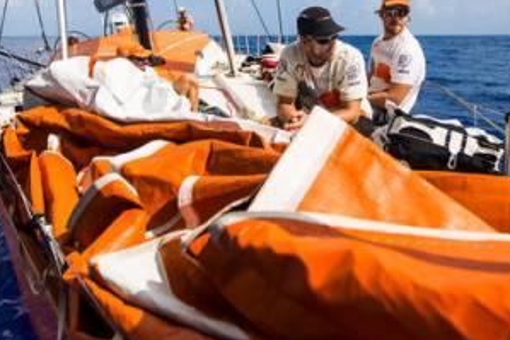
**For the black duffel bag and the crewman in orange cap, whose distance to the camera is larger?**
Checking the black duffel bag against the crewman in orange cap, the farther from the camera turns out to be the crewman in orange cap.

